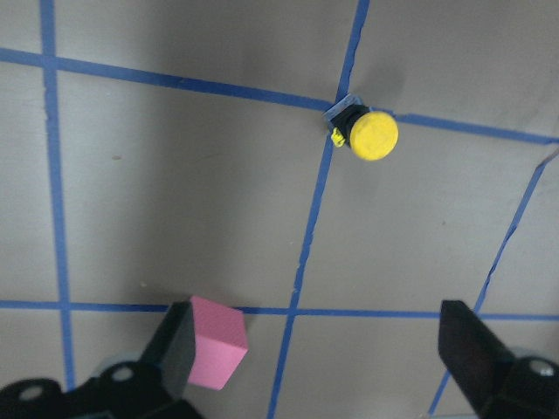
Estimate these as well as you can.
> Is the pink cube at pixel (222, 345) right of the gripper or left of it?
left
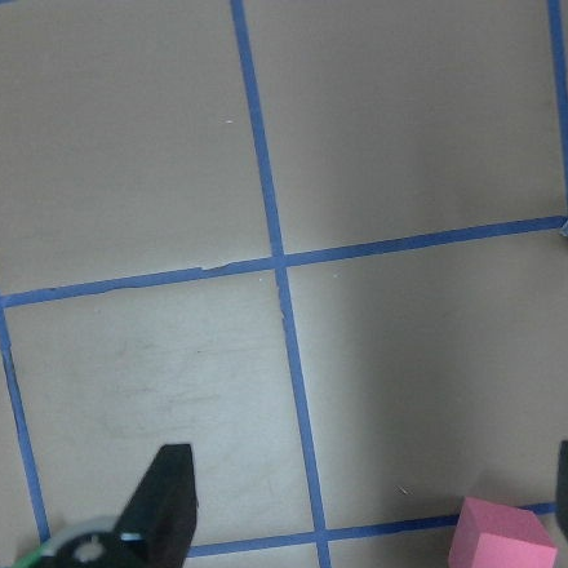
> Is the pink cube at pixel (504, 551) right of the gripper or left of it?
right
